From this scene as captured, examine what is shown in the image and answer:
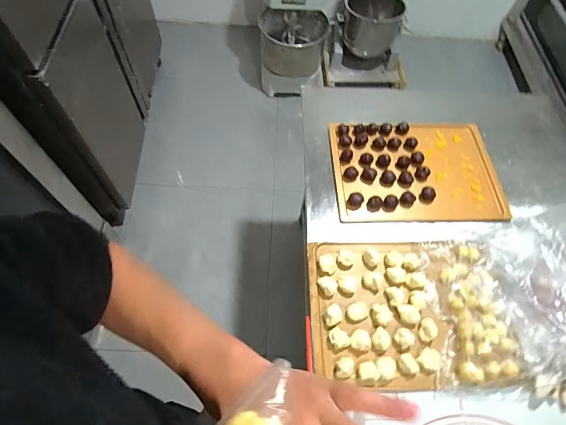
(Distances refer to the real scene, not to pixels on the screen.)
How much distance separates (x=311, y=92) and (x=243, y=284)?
0.935 meters

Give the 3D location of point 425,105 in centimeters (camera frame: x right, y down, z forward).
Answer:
(41.0, -30.9, 100.3)

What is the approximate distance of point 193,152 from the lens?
2.000m

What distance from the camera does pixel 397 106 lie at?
3.194ft

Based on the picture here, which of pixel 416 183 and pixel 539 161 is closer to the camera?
pixel 416 183

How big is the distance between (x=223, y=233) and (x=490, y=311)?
3.804ft

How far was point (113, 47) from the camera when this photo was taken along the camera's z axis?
1.552 m

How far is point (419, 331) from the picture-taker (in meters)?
0.726

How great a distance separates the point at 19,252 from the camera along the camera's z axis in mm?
274

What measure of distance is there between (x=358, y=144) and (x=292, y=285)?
85.8 centimetres

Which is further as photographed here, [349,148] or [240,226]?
[240,226]

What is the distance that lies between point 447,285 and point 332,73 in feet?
5.242

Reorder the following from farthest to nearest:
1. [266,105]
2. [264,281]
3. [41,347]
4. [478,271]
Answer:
[266,105] > [264,281] > [478,271] > [41,347]

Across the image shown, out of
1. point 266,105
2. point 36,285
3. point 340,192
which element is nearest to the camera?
point 36,285

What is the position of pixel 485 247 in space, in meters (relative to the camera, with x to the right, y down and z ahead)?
(0.465, 0.079, 0.799)

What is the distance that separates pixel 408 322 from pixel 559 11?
7.700ft

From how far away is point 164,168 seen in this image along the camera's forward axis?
1914 millimetres

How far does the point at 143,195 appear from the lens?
172.1cm

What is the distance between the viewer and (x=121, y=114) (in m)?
1.583

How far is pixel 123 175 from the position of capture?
163.2cm

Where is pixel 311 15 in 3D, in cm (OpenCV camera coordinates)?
(13.9, -94.5, 167.4)

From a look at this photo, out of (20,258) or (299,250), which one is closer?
(20,258)

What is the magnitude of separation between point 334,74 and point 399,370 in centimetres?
174.0
